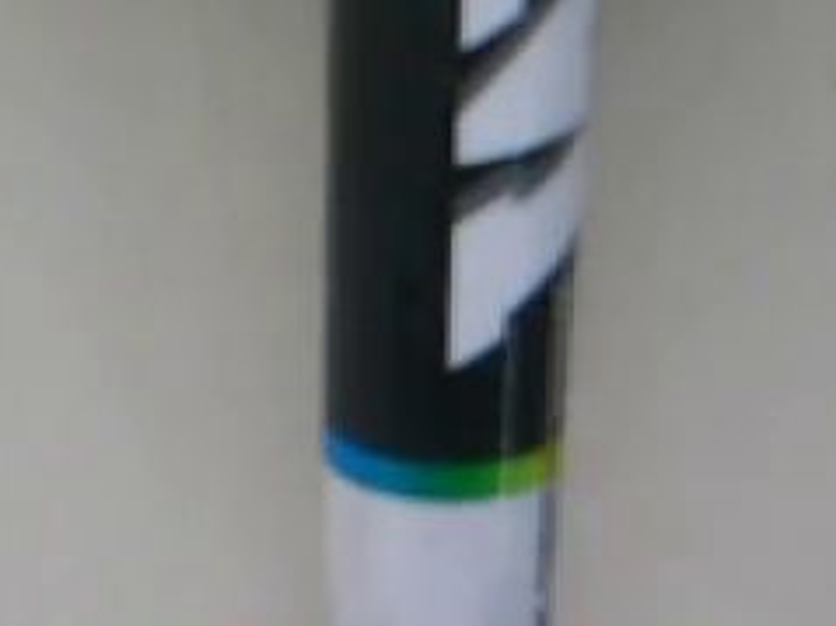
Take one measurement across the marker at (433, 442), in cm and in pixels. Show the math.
Actual size: about 1.3 cm
Edge pixels: (325, 441), (560, 445)
Size in the image = sqrt((560 - 325)^2 + (445 - 441)^2) = 235 px
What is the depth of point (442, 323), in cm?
9.0
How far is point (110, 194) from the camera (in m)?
0.139
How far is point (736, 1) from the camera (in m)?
0.136
